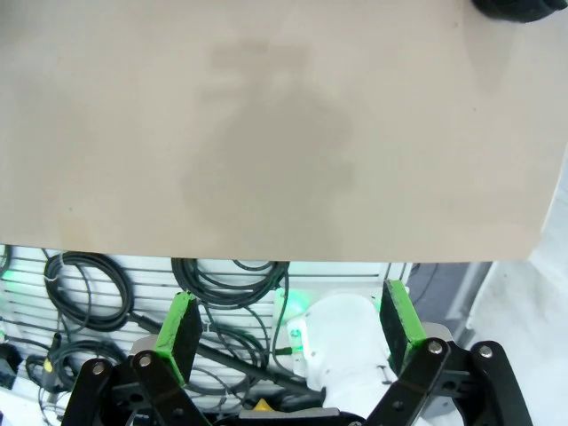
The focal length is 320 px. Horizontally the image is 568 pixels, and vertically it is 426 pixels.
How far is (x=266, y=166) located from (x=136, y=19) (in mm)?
179

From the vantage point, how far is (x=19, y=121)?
23.6 centimetres

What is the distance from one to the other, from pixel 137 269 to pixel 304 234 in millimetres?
322

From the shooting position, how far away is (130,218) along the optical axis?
0.296 metres

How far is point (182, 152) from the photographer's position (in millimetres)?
273

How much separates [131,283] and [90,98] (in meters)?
0.352

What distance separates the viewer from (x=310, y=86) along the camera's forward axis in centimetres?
25.7

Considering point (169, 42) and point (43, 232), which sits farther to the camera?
point (43, 232)

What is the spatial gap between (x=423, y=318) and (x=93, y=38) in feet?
6.109

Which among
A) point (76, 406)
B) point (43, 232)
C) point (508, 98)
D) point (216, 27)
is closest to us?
point (76, 406)

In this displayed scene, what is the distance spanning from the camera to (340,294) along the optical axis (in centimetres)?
52.7

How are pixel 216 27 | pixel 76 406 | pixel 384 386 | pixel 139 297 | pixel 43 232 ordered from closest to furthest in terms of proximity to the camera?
1. pixel 76 406
2. pixel 216 27
3. pixel 43 232
4. pixel 384 386
5. pixel 139 297

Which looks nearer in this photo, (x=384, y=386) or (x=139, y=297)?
(x=384, y=386)

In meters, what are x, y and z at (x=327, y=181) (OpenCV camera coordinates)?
(0.040, -0.037, 0.296)

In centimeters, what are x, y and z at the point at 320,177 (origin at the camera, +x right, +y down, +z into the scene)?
(3.4, -4.0, 29.5)

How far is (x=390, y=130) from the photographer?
27.9cm

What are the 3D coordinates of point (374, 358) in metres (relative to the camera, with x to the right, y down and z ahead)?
(0.131, 0.199, 0.422)

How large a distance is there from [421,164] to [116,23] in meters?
0.314

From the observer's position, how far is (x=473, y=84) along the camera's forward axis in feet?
0.859

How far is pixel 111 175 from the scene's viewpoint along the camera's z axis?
0.900 feet

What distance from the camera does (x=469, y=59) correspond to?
25.0cm

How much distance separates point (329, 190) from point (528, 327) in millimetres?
1467

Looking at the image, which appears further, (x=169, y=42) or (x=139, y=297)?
(x=139, y=297)
